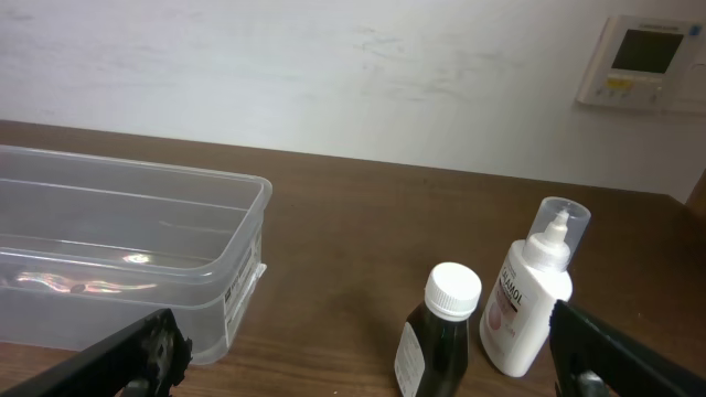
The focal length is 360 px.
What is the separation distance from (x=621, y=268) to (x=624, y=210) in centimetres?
18.9

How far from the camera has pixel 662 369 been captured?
60mm

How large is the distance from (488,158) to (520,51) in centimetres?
17.8

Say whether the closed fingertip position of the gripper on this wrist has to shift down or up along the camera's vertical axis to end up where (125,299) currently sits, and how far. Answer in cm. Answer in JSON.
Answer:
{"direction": "down", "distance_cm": 3.1}

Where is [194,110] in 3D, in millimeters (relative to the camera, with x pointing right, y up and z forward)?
(-268, 150, 617)

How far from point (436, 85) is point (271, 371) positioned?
19.15 inches

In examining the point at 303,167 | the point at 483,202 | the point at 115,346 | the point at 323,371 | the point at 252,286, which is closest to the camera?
the point at 115,346

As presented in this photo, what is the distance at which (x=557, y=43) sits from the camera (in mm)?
542

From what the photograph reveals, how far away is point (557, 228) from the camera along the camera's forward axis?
237 millimetres

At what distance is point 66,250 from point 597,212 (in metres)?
0.691

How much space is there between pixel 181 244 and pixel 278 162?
0.811 feet

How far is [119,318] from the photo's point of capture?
0.240 m

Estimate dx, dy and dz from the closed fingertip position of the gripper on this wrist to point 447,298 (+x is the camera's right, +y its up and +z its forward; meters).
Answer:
(0.054, -0.021, 0.104)

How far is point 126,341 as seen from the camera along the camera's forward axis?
0.243ft

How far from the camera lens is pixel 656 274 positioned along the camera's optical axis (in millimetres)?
421

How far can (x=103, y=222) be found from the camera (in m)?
0.353

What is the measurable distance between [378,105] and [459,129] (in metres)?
0.145

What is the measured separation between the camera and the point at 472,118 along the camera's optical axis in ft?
1.974

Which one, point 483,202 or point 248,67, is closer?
point 483,202

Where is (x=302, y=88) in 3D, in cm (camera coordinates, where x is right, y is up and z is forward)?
(-7.8, 17.9, 59.2)

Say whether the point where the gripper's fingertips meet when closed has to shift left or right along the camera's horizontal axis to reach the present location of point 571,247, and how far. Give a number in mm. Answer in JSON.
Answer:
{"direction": "right", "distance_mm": 150}

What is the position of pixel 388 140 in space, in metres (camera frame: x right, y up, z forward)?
(0.068, 0.099, 0.626)

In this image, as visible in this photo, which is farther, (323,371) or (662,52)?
(662,52)

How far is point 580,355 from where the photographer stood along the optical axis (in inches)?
2.97

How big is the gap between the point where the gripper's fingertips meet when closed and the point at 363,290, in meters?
0.257

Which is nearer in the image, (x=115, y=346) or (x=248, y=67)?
(x=115, y=346)

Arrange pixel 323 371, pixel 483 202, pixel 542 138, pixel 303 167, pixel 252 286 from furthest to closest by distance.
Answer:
pixel 542 138 > pixel 303 167 > pixel 483 202 > pixel 252 286 > pixel 323 371
